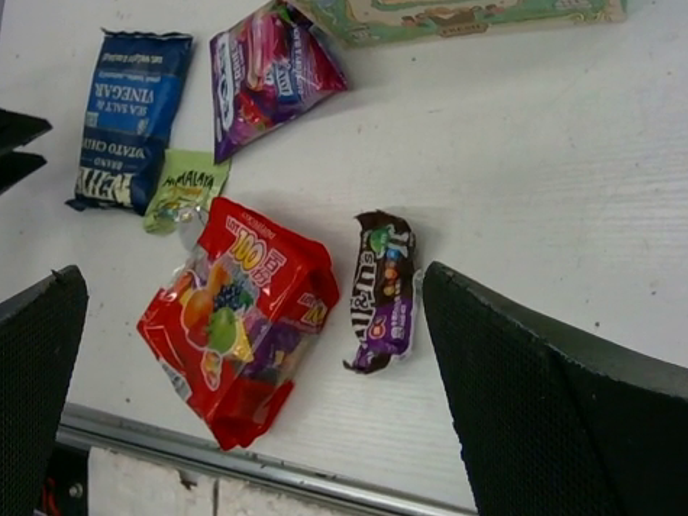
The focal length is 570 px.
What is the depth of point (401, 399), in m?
0.406
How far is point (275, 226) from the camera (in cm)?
43.2
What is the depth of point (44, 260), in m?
0.705
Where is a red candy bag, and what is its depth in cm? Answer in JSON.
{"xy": [231, 328], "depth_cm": 43.4}
